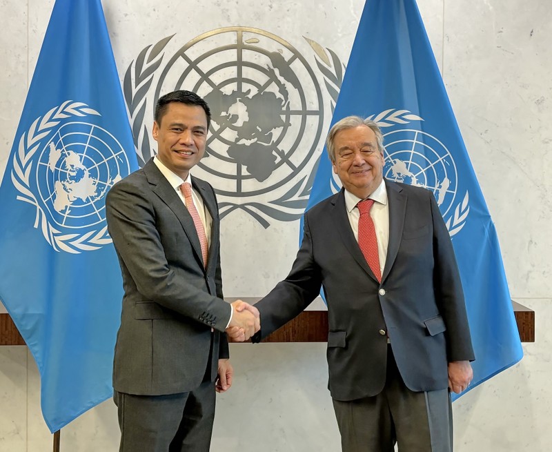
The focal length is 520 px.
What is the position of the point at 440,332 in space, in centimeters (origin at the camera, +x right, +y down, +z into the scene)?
(56, 36, 175)

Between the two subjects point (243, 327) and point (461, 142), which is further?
point (461, 142)

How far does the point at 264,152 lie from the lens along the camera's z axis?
8.81ft

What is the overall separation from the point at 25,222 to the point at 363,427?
65.7 inches

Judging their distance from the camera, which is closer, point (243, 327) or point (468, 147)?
point (243, 327)

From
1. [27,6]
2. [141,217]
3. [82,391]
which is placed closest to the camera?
[141,217]

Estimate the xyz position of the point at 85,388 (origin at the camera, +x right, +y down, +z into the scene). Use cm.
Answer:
(-82, 70, 224)

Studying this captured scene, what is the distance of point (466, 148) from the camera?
2441 mm

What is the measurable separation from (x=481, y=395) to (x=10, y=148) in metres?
2.81

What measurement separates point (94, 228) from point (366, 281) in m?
1.28

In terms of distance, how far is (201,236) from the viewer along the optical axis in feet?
5.59

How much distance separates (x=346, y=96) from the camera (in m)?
2.41

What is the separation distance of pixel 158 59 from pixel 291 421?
204cm

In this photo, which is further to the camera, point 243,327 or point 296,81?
point 296,81

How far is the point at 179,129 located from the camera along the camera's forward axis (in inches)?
66.7

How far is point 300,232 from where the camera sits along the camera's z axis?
8.03 ft

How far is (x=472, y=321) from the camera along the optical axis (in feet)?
7.54

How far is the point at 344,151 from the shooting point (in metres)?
1.83

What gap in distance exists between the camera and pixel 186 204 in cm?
171

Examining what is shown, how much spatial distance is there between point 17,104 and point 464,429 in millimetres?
2914

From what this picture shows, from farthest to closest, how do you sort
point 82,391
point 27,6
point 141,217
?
point 27,6 > point 82,391 > point 141,217

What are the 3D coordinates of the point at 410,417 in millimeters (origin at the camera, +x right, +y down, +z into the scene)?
(443, 630, 1713)

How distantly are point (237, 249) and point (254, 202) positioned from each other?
263 mm
